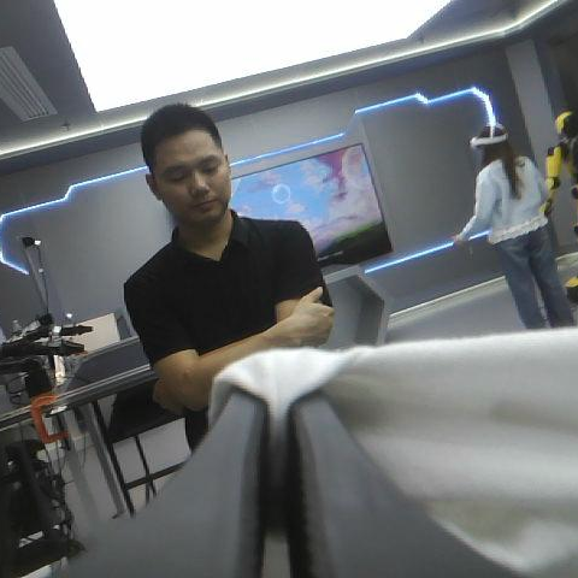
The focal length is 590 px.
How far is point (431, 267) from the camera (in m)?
4.798
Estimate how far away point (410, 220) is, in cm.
481.6
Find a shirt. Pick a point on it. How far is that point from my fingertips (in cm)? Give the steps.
Where the fingertips would meet: pixel (283, 415), depth ~ 12.0 cm
Shirt: pixel (188, 300), depth ~ 114.7 cm
Forward = object depth - fingertip depth = 114.7 - 12.0 = 102.7 cm
Right of the fingertips ~ -17.0 cm
Down from the fingertips ~ 4.8 cm
Distance = sqrt(forward**2 + right**2 + down**2) = sqrt(102.7**2 + (-17.0)**2 + 4.8**2) = 104.2 cm
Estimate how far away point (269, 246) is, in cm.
121.3
